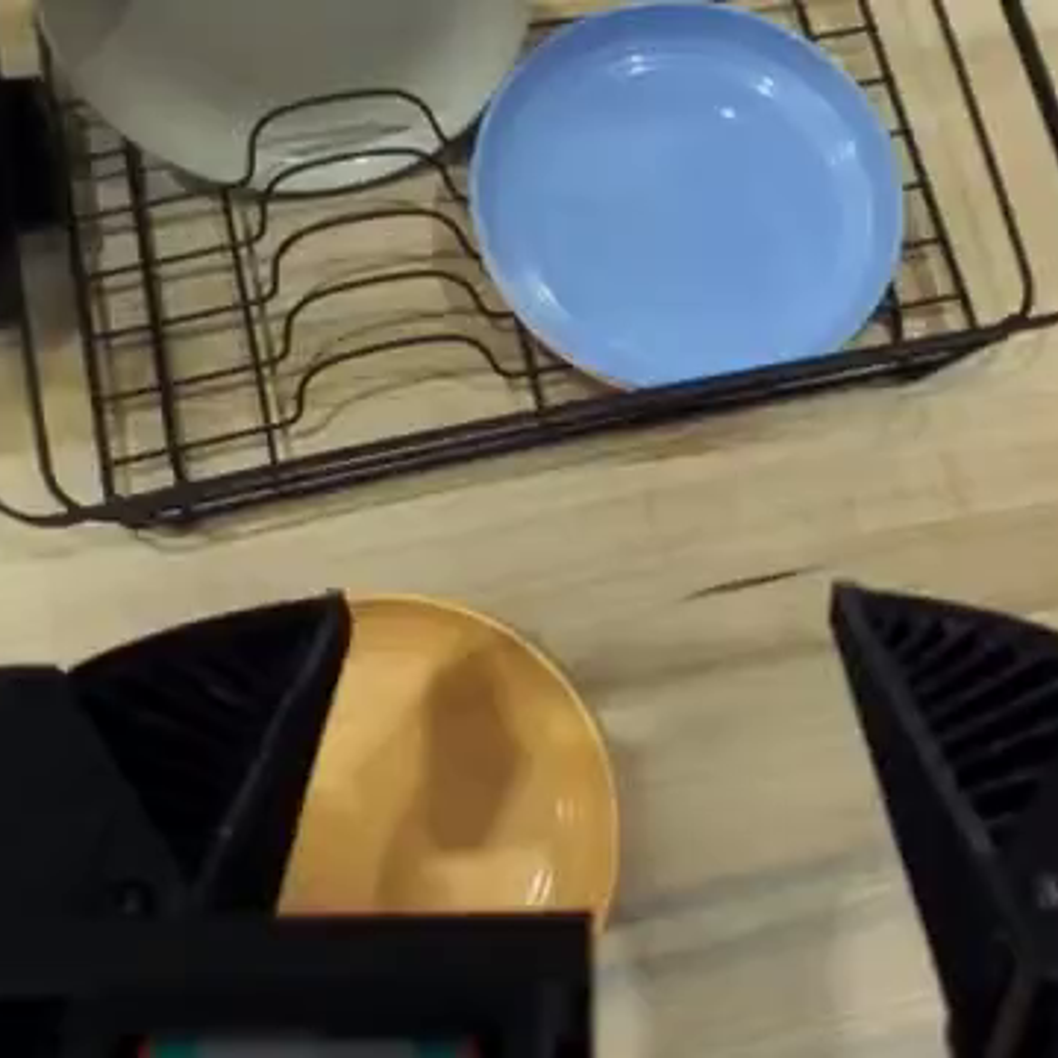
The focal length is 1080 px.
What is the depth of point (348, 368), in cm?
45.8
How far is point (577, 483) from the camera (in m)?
0.455
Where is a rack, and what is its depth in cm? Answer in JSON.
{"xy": [263, 351], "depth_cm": 45.6}
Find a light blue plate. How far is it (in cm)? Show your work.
Location: (683, 171)
Opposite edges: (476, 228), (892, 150)
Apparent span = √((892 − 476)² + (228 − 150)²) = 423 px
Physical span ≈ 17.7 cm
Depth = focal length × physical span / apparent span = 1080 × 17.7 / 423 = 45.2 cm
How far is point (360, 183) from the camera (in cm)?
47.7
